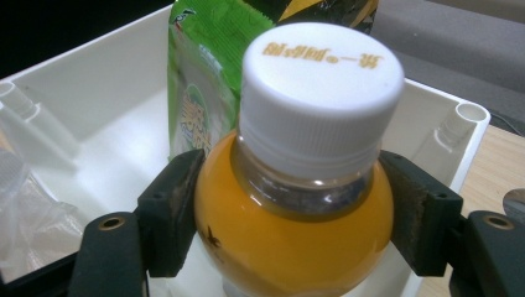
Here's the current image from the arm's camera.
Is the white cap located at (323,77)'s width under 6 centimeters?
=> Yes
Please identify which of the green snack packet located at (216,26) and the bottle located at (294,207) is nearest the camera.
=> The bottle
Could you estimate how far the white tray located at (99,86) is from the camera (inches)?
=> 9.9 inches
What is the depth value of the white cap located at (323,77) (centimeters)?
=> 4.9 centimeters
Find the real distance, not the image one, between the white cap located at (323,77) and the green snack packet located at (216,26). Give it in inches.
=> 3.7 inches
